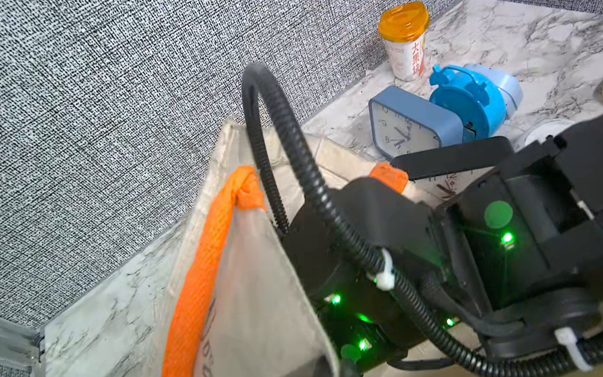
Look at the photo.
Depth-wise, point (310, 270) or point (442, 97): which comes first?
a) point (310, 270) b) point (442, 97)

a

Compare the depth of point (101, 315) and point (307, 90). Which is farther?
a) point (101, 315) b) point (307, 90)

b

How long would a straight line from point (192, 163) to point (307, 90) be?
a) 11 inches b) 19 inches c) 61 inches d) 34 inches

a

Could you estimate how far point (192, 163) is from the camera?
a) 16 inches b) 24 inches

b

